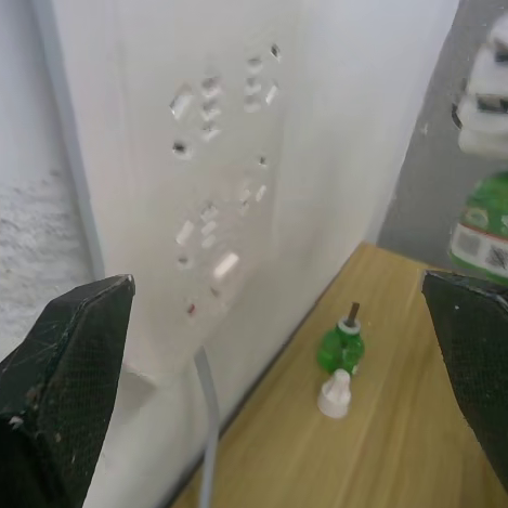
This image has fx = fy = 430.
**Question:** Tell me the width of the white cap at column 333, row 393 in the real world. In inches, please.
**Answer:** Roughly 1.1 inches.

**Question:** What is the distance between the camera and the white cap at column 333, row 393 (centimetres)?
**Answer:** It's about 36.5 centimetres away.

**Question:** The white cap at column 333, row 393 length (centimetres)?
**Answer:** About 3.8 centimetres, I think.

